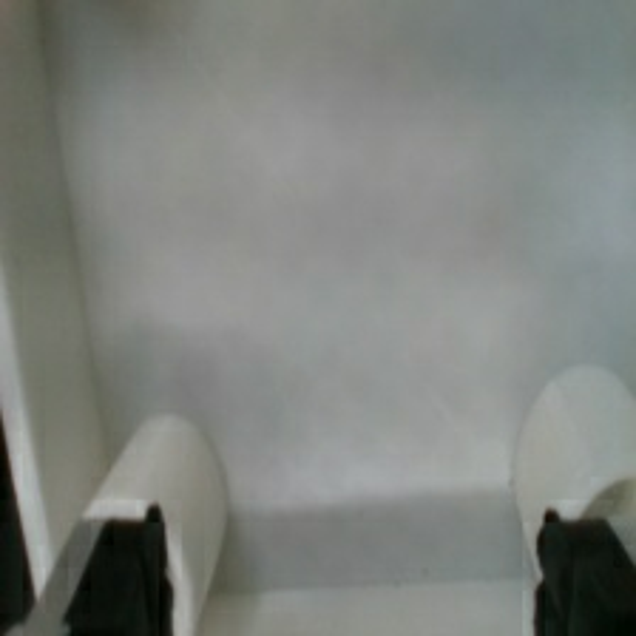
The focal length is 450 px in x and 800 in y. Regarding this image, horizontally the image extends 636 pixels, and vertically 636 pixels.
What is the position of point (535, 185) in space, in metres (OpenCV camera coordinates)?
(0.053, -0.018, 0.113)

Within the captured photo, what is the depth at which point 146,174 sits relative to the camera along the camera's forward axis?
0.399ft

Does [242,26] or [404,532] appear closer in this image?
[242,26]

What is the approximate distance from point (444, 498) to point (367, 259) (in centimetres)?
4.6

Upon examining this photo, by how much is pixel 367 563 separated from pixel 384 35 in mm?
85

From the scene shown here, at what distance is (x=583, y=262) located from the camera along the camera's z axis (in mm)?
115

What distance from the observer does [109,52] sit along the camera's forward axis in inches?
4.59

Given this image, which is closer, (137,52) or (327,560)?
(137,52)

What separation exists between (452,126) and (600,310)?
47 millimetres

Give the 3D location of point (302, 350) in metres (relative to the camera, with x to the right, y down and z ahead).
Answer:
(-0.006, 0.006, 0.127)

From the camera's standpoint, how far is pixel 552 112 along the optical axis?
0.11 m

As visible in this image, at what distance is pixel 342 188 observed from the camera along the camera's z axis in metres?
0.12

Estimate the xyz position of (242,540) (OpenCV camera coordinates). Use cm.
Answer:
(-2.5, 4.0, 13.9)

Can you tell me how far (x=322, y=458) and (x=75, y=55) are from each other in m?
0.09

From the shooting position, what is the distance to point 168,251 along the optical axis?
0.12m

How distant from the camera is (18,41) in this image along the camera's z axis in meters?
0.11

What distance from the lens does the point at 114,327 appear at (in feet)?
0.42

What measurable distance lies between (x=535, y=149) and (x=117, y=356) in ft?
0.39

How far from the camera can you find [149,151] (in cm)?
12.0

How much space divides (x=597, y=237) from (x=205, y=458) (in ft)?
0.36
